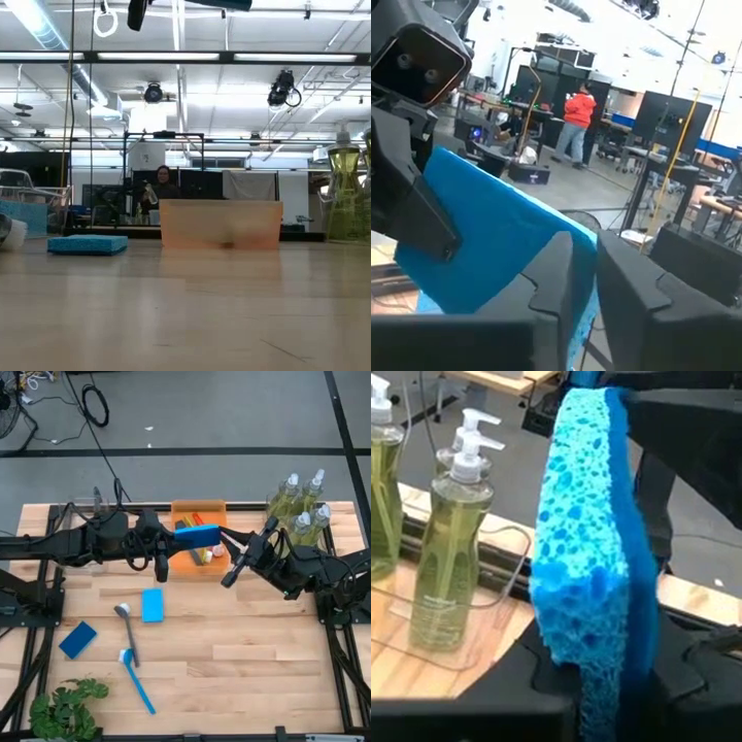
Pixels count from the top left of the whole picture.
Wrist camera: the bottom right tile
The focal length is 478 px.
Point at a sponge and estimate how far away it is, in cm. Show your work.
Position in the image: (583, 536)
Edges: (530, 586), (655, 586)
Apparent span = 655 - 530 = 125 px
True span ≈ 1.8 cm
Depth = focal length * true span / apparent span = 478 * 1.8 / 125 = 6.9 cm
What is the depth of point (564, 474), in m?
0.087
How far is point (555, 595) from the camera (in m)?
0.066
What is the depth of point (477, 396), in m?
2.272
